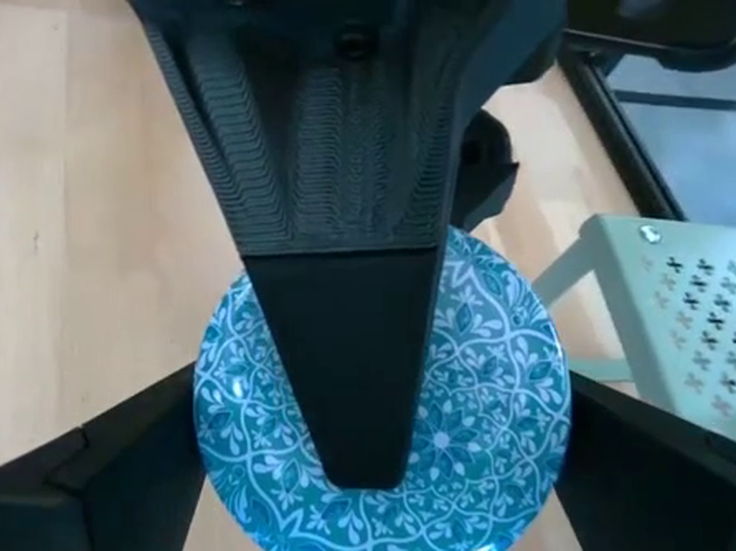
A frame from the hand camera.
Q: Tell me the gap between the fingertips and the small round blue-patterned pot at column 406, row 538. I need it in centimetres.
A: 3.3
